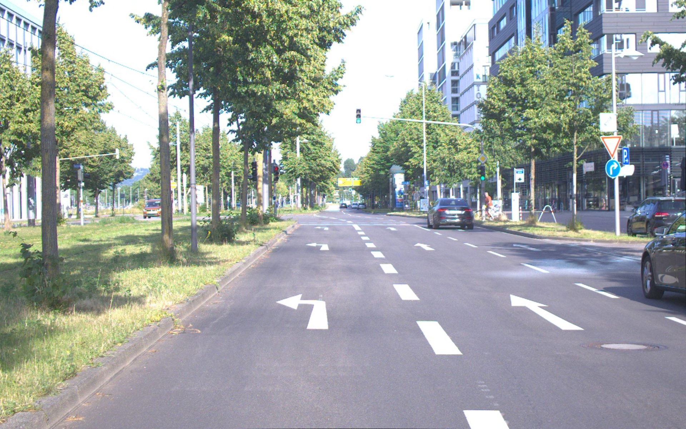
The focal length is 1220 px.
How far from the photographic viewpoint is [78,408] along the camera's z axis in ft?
27.4

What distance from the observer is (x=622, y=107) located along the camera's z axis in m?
44.1

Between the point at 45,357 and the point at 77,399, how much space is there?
181 centimetres

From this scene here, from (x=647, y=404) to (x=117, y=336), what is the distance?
505cm

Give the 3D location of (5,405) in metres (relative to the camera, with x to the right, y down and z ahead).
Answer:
(-2.12, 1.23, 7.74)

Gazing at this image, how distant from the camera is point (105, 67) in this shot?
63.7 metres

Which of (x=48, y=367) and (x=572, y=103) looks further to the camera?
(x=572, y=103)

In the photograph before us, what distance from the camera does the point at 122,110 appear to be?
6349 centimetres

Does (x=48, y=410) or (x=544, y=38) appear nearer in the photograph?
(x=48, y=410)

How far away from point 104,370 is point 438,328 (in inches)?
211

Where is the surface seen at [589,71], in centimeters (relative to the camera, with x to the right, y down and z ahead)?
(879, -487, 4329)

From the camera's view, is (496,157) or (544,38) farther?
(496,157)

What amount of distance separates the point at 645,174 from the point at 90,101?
3163 centimetres

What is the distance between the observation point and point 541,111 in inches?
1731

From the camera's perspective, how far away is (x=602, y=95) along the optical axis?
4381cm

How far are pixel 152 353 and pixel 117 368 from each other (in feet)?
5.52

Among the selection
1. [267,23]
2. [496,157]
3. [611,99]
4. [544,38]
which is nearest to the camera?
[267,23]

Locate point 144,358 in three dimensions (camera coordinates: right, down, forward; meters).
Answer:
(-1.78, 1.33, 11.06)

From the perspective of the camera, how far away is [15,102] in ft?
172

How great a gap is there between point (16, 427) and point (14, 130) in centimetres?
4762

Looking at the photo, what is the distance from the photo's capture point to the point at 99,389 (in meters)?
9.06

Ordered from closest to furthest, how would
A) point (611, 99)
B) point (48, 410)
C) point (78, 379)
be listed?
point (48, 410) → point (78, 379) → point (611, 99)

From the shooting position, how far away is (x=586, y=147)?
1750 inches
